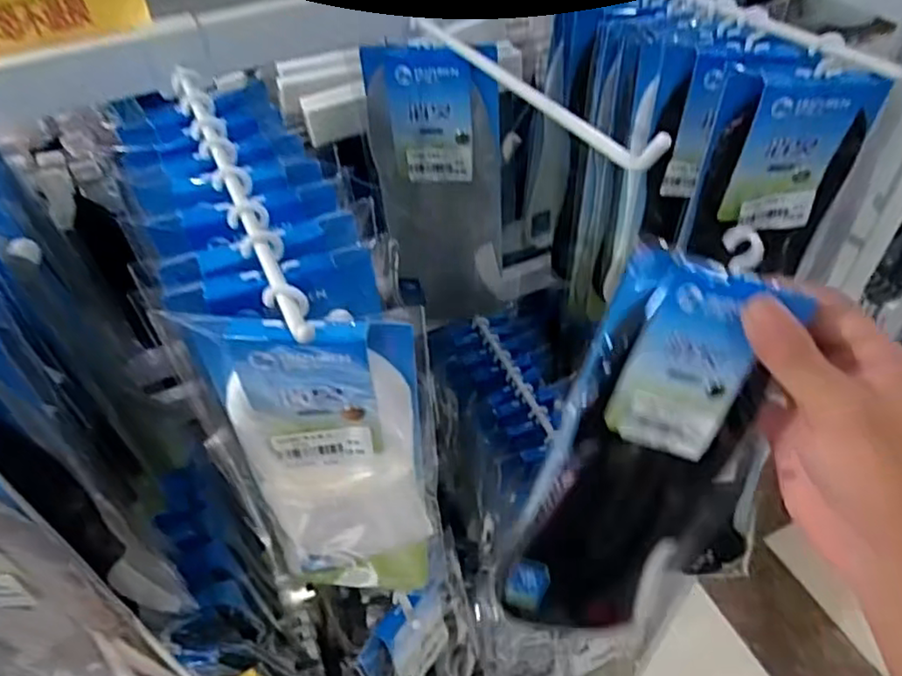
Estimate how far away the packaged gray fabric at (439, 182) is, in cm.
49.3
